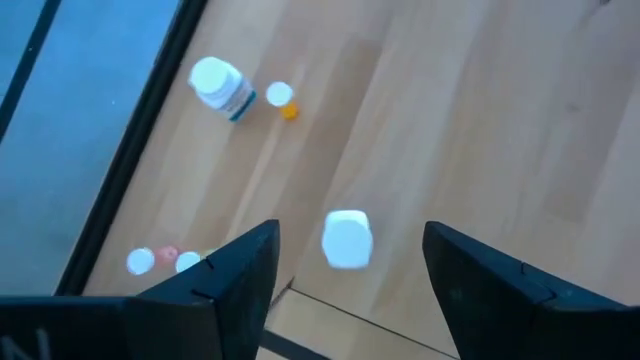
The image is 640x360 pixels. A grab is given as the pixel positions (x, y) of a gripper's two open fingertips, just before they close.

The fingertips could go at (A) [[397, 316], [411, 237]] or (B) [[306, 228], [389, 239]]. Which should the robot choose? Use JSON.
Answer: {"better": "B", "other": "misses"}

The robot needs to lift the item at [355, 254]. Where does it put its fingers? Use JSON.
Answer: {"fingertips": [[313, 236], [381, 237]]}

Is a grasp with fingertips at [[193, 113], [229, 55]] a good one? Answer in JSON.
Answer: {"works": true}

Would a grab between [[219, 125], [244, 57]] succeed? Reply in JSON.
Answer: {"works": true}

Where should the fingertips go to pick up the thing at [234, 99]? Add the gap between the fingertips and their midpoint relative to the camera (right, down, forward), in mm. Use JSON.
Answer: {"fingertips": [[199, 110], [242, 64]], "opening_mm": 71, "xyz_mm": [-113, -107, 360]}

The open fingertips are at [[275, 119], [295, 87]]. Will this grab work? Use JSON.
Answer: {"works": true}

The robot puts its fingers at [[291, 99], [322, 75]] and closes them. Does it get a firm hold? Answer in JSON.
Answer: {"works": false, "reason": "finger_hits_object"}

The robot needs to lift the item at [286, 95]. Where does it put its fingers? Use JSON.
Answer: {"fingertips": [[268, 114], [302, 92]]}

